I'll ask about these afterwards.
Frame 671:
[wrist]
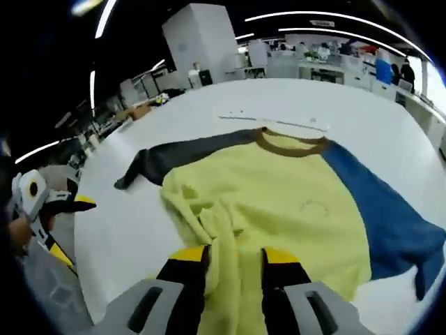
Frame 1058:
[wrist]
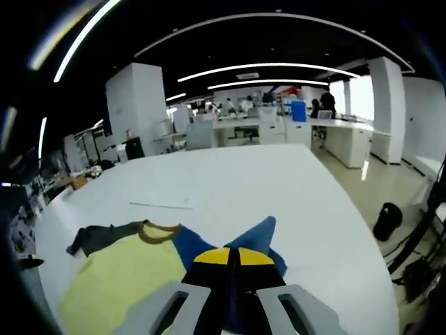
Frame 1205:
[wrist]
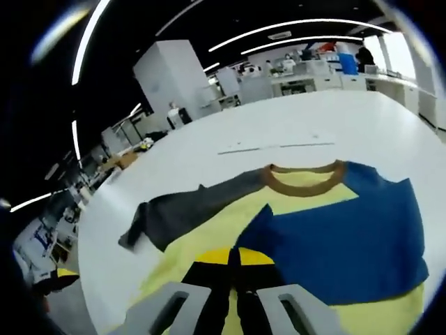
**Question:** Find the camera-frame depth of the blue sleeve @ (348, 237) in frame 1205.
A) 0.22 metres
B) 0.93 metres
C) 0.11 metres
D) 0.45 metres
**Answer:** C

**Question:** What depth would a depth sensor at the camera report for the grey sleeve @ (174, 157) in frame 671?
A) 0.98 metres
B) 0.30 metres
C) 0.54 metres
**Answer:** B

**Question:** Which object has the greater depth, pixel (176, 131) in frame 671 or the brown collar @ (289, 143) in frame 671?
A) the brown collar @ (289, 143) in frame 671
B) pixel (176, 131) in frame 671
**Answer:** B

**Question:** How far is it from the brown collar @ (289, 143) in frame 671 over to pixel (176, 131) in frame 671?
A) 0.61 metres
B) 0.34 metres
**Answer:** B

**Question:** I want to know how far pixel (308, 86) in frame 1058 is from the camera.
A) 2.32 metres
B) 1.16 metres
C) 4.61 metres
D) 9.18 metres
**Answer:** C

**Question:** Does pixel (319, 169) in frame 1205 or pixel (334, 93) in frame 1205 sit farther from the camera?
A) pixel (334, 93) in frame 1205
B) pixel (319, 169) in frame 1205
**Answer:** A

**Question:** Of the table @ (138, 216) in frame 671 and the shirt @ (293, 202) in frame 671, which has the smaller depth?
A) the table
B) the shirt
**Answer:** B

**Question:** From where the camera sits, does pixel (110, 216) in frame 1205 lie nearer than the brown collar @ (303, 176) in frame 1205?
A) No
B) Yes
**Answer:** A

